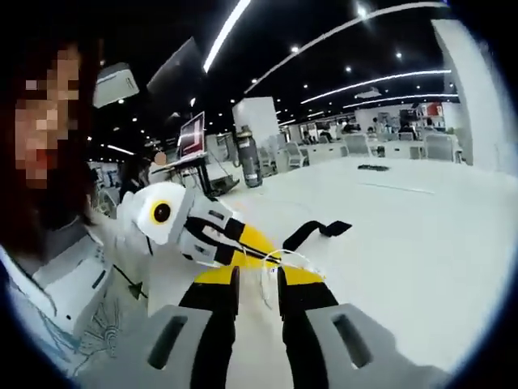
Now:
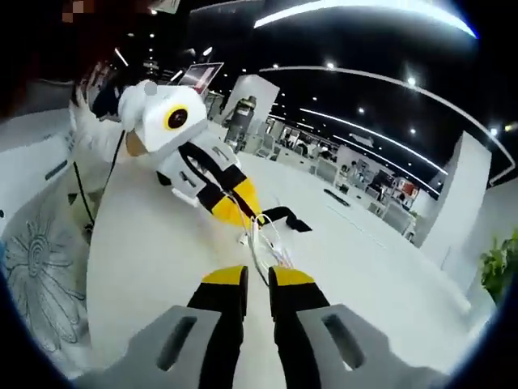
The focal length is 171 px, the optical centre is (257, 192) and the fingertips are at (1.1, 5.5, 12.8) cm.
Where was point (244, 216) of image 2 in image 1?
[258, 259]
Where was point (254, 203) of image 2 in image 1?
[262, 243]
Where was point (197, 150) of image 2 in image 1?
[199, 220]
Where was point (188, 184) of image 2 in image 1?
[204, 253]
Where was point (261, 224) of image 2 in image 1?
[278, 258]
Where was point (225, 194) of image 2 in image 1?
[238, 245]
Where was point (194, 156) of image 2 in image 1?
[200, 226]
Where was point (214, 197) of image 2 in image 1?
[227, 255]
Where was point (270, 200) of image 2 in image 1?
[303, 215]
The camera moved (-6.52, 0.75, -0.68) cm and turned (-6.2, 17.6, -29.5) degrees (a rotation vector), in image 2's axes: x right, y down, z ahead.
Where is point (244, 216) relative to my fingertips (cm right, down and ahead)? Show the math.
Match in image 1: (258, 259)
Lens distortion: small
With the camera's turn undone = (258, 259) rotated by (6.2, -17.6, 29.5) degrees = (176, 221)
Shift in x = 176 - 244 = -68 px
Pixels from centre = 176 - 257 = -81 px
Depth = (focal length · move right - pixels from centre · move ahead) / shift = (171 · (-6.52) - (-81) · (-0.68)) / (-68) = (-1114.92 - 55.08) / (-68) = -1170 / (-68) = 17.2 cm
Right of the camera = (x - centre x) · depth / focal length = (244 - 257) · 17.2 / 171 = -1.3 cm
Down from the camera = (y - centre y) · depth / focal length = (216 - 192) · 17.2 / 171 = 2.4 cm
From the fingertips = (right, down, depth) - fingertips = (-1.3, 2.4, 17.2) - (1.1, 5.5, 12.8) = (-2.4, -3.1, 4.4) cm
Would the fingertips close on that exact spot? no
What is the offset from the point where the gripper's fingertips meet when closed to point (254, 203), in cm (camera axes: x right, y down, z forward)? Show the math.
Match in image 1: (262, 243)
Lens distortion: small
With the camera's turn undone = (262, 243) rotated by (6.2, -17.6, 29.5) degrees = (189, 209)
Shift in x = 189 - 254 = -65 px
Pixels from centre = 189 - 257 = -68 px
Depth = (focal length · move right - pixels from centre · move ahead) / shift = (171 · (-6.52) - (-68) · (-0.68)) / (-65) = (-1114.92 - 46.24) / (-65) = -1161.16 / (-65) = 17.9 cm
Right of the camera = (x - centre x) · depth / focal length = (254 - 257) · 17.9 / 171 = -0.3 cm
Down from the camera = (y - centre y) · depth / focal length = (203 - 192) · 17.9 / 171 = 1.2 cm
From the fingertips = (right, down, depth) - fingertips = (-0.3, 1.2, 17.9) - (1.1, 5.5, 12.8) = (-1.4, -4.3, 5.1) cm
Would the fingertips close on that exact spot? no
